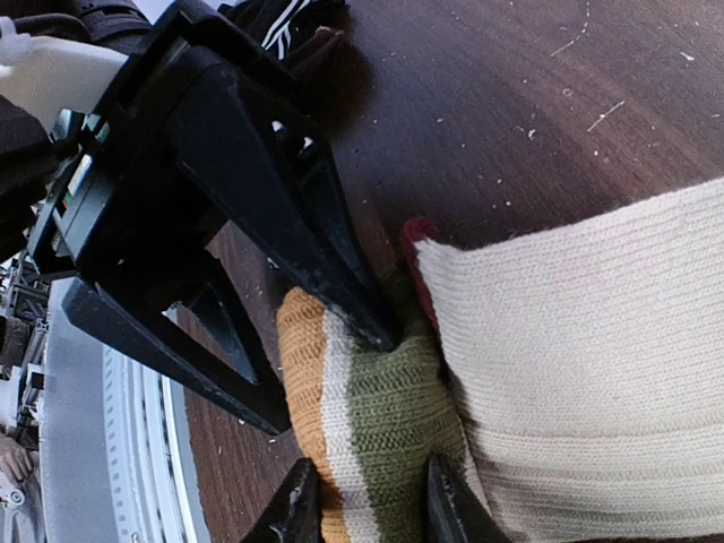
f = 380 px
### distance camera point (351, 281)
[mm] A rough figure will do. Format: JSON
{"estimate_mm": 92}

### Camera distance of point (78, 487)? [mm] A rough figure will do. Format: JSON
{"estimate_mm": 277}

### What distance separates point (479, 173) from the camera? [mm] A rough figure will do. Format: JSON
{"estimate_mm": 128}

### Point (223, 515) is how far from point (173, 446)? [mm] A rough figure will do. Format: JSON
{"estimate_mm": 59}

### Need depth of point (173, 446) from the camera. [mm] A rough figure will do. Format: JSON
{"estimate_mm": 188}

